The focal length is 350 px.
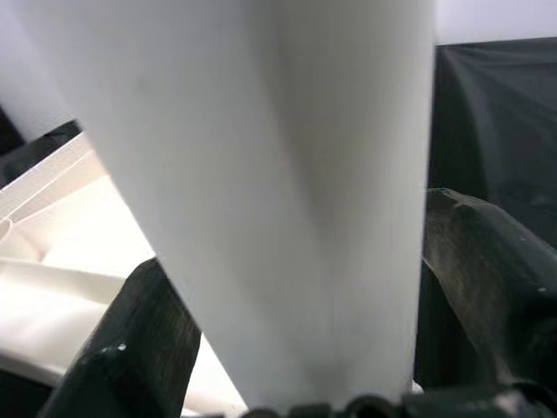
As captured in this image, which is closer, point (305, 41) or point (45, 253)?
point (305, 41)

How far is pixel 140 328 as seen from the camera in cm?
6.2

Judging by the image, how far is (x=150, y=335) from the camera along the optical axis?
0.063 metres

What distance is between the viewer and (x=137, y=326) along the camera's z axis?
62mm

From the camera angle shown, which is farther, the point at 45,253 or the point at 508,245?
the point at 45,253

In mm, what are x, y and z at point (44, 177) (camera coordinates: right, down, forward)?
(-210, -25, 315)

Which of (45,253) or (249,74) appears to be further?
(45,253)

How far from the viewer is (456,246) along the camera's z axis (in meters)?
0.072

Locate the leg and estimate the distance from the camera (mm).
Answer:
(288,192), 64 mm

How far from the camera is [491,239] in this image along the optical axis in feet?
0.219

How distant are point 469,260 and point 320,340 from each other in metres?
0.033

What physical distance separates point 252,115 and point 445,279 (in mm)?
54

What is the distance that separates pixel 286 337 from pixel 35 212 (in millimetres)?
311

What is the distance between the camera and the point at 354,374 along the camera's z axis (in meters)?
0.069

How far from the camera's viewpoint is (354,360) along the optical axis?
6.8 centimetres

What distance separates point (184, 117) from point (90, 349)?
0.141 feet

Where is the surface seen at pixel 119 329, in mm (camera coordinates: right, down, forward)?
(-28, 22, 61)

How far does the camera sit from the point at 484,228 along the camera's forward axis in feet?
0.227
